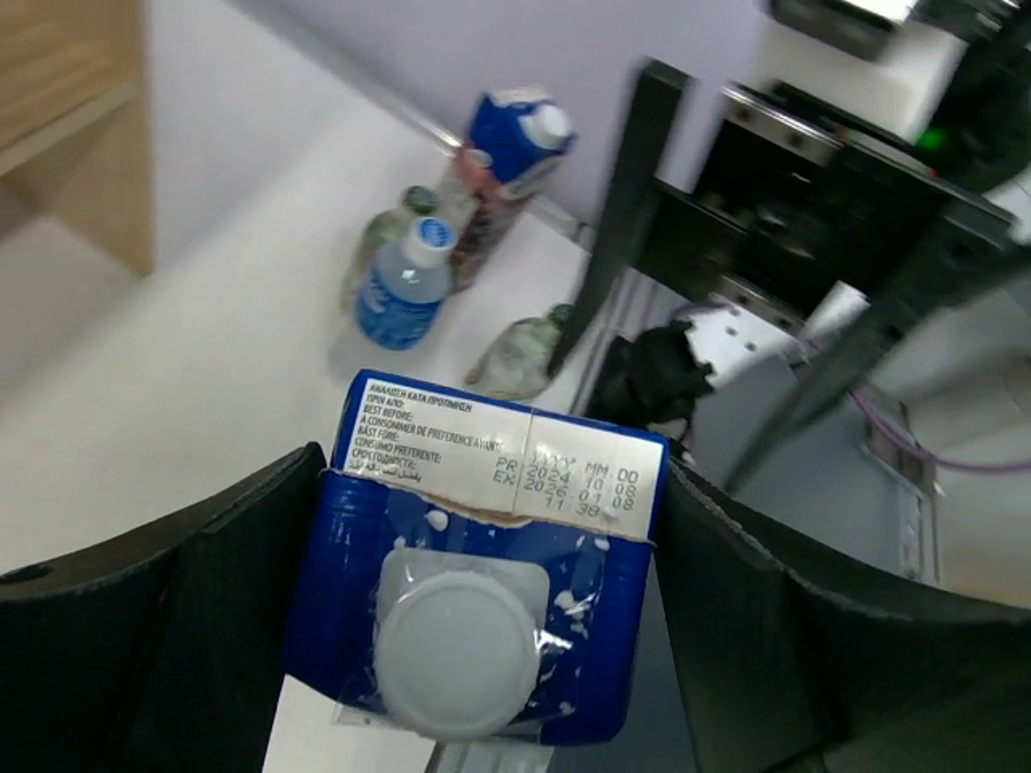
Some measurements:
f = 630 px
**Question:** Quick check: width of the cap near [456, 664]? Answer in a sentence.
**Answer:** The span of the cap near [456, 664] from edge to edge is 0.027 m.

